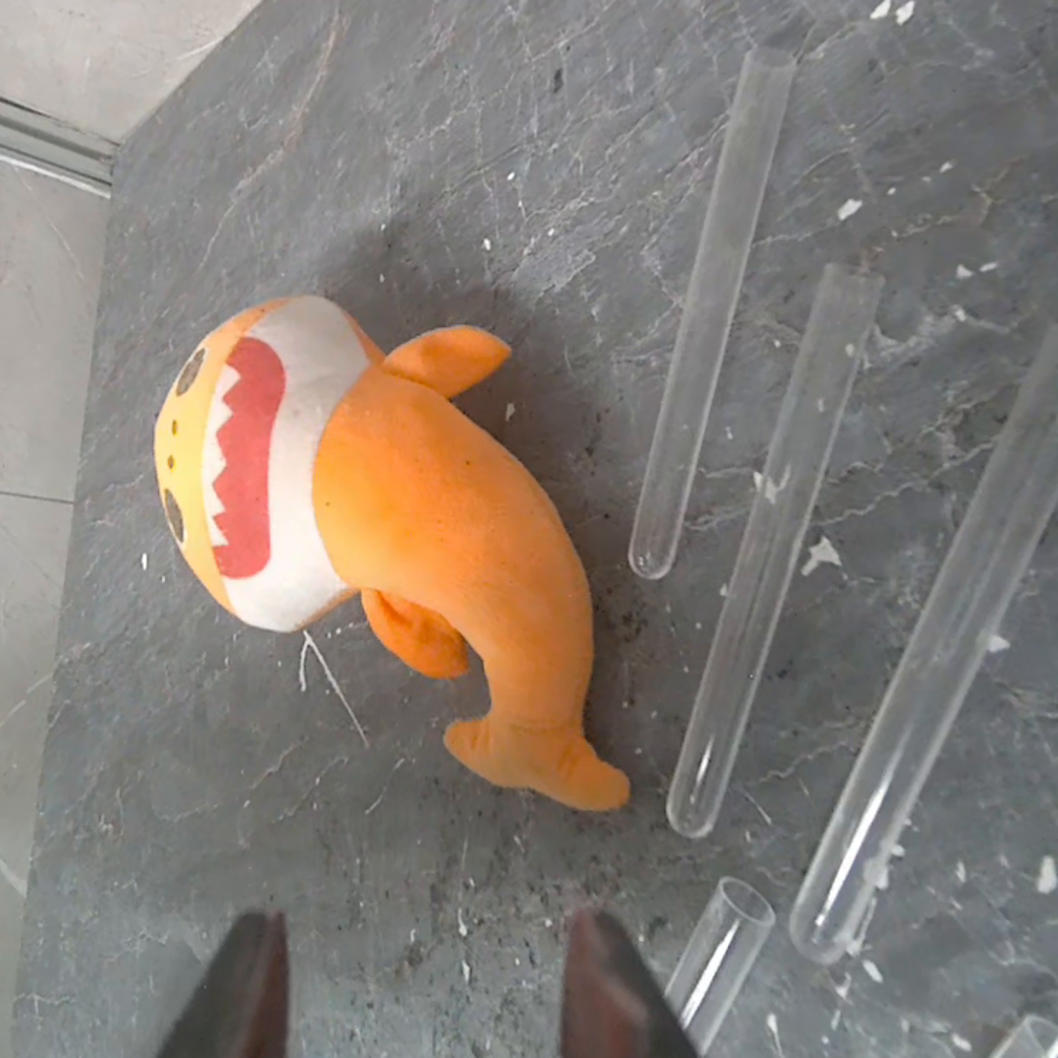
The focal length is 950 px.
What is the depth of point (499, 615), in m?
0.29
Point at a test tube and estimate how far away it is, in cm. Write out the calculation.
Location: (839, 320)
Edges: (679, 832), (854, 270)
Span in the image = √((854 - 679)² + (832 - 270)²) = 589 px
Real span ≈ 15.3 cm
Distance = focal length · real span / span in the image = 950 · 15.3 / 589 = 24.7 cm
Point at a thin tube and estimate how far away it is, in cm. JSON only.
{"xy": [772, 71], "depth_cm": 28.8}
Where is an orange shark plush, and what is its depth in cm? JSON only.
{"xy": [336, 487], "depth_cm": 31.6}
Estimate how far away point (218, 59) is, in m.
0.65
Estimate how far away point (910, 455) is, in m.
0.24
